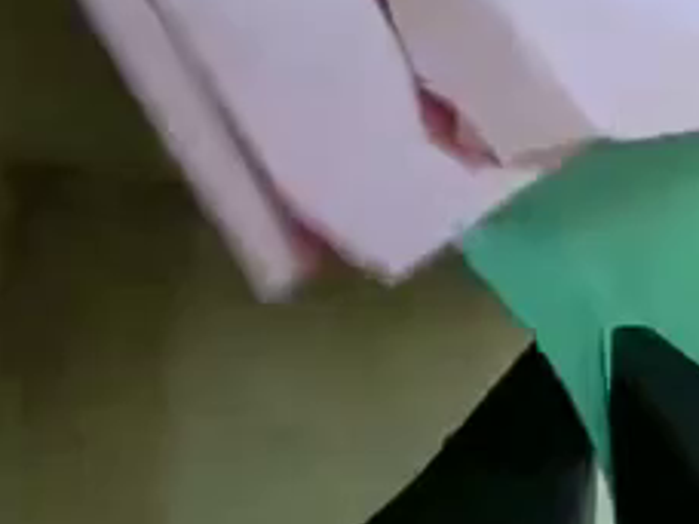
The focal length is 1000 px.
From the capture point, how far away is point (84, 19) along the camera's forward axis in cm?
10.6

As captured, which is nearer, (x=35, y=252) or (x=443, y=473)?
(x=443, y=473)

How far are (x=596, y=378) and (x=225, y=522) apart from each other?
49mm

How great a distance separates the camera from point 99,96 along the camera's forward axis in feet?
0.35

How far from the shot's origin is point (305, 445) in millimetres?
122

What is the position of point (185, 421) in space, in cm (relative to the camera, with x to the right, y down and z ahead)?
(-1.7, 1.7, 11.3)

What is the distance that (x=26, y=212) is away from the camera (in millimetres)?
104

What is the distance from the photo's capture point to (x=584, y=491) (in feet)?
0.22

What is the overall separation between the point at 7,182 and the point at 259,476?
0.04 metres

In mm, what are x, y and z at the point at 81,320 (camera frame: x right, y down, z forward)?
(-27, 6, 107)

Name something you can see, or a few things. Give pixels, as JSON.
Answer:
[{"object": "green sheet", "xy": [682, 219]}]

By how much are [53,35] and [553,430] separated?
0.06 metres

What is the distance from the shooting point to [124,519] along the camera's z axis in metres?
0.11

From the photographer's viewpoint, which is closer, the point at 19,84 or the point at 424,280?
the point at 19,84

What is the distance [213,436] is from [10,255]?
0.097ft

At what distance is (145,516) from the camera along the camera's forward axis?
11.2 centimetres

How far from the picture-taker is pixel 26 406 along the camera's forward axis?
10.5 centimetres
